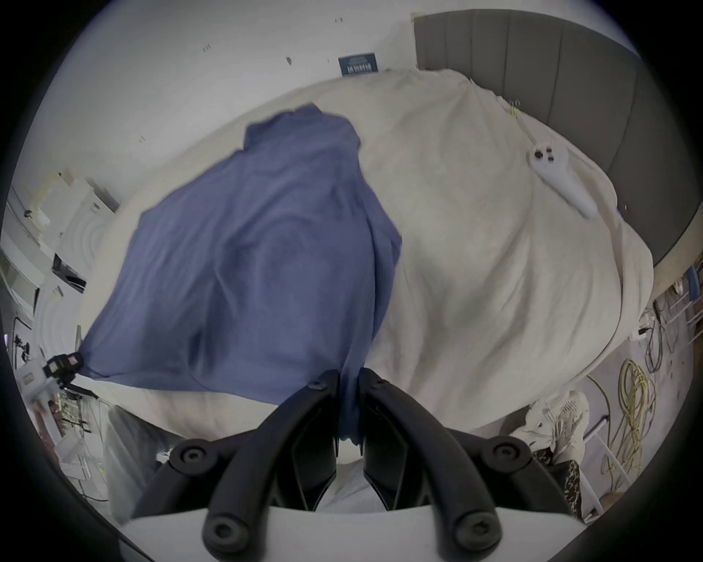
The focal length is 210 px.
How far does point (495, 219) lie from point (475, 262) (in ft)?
0.205

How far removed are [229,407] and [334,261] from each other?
0.612ft

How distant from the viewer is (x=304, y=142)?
299 mm

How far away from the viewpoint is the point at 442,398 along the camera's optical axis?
13.5 cm

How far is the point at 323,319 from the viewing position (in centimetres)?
17.5

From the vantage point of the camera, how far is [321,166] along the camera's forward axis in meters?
0.257

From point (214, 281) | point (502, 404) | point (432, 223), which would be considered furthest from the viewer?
point (214, 281)

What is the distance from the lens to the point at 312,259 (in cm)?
20.0

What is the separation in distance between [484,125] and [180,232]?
572mm

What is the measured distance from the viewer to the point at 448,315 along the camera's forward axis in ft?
0.512

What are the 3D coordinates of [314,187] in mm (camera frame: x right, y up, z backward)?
(-47, 118, -240)

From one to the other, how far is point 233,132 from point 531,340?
34.27 inches

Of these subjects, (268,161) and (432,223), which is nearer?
(432,223)

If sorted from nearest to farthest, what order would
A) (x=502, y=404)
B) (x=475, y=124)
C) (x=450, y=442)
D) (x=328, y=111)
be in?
(x=450, y=442) → (x=502, y=404) → (x=475, y=124) → (x=328, y=111)

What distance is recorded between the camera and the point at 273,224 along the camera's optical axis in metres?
0.231

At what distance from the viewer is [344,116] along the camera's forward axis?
0.340 meters

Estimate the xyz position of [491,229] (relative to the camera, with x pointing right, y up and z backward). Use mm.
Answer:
(141, 53, -176)

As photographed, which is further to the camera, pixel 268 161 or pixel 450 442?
pixel 268 161

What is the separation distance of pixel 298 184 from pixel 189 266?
0.640ft

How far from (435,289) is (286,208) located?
0.632ft

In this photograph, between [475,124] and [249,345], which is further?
[475,124]

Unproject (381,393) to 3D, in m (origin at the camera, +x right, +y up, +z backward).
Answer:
(0.012, -0.046, -0.077)

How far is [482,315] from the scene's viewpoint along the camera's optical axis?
5.80 inches
